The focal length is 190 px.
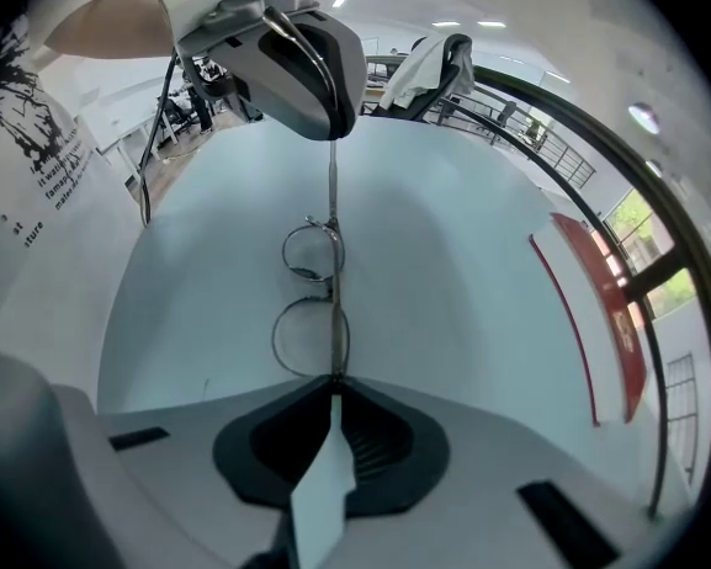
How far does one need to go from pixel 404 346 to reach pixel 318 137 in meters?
0.153

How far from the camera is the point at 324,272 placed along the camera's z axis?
0.162 m

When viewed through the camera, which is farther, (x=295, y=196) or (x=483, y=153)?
(x=483, y=153)

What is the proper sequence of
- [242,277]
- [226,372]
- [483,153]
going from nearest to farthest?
[226,372] < [242,277] < [483,153]

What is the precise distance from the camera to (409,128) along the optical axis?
404 millimetres

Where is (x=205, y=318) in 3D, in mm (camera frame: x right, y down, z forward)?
(-129, 29, 131)

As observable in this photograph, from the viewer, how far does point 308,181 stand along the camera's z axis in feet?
0.748

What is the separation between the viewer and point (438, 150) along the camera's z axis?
13.38 inches

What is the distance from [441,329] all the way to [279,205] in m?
0.217

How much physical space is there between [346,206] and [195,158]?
367 millimetres

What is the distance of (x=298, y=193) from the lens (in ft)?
0.702

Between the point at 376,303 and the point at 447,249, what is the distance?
108mm

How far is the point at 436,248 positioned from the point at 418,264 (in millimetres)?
35

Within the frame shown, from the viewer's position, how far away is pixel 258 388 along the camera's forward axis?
11.2 centimetres

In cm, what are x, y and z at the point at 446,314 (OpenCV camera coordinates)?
(8.1, 2.6, 15.6)

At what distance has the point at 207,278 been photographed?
148 mm

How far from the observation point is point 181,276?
146mm

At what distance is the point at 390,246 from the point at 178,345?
0.219 m

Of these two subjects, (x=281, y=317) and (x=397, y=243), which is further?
(x=397, y=243)

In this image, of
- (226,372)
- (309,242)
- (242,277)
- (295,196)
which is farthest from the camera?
(295,196)

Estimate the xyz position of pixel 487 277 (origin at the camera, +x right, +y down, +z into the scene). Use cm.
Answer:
(14.3, -0.8, 18.1)

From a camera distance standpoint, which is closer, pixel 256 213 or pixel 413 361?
pixel 413 361

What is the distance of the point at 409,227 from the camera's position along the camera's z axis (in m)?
0.204
